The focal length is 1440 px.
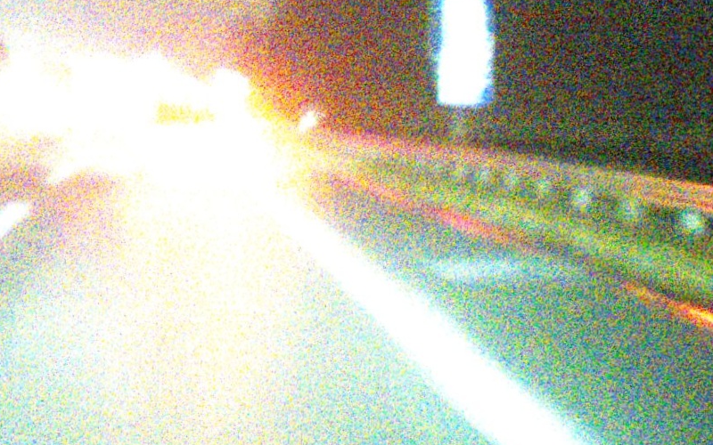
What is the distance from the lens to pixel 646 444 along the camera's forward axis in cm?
683

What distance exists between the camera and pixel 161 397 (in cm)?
751

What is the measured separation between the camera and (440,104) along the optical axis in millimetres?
32391

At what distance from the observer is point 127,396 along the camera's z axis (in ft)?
24.6

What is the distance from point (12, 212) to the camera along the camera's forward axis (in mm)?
19711

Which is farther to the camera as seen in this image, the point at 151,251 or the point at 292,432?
the point at 151,251

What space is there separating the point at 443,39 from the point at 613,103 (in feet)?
18.0

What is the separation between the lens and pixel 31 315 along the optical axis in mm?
10236

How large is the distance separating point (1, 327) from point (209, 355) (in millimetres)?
1724

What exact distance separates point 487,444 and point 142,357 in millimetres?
2653

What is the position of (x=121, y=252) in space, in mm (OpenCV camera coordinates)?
(-2359, 290, 14393)

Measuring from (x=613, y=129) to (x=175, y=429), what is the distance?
20813 mm

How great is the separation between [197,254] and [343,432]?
7.97 m

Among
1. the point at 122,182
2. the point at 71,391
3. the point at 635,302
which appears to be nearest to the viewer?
the point at 71,391

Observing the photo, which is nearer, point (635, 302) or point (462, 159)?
point (635, 302)

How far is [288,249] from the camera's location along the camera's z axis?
14664mm

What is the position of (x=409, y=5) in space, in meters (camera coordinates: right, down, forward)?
(1.18, -4.62, 32.21)

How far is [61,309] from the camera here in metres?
10.3

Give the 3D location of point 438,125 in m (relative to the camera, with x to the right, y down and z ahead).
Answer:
(1.81, -2.09, 32.47)

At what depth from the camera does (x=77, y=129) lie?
60117 millimetres

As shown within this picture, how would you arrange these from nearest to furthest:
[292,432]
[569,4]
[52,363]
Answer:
1. [292,432]
2. [52,363]
3. [569,4]

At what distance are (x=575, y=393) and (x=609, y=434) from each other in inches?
34.1

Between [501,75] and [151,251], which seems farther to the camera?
[501,75]
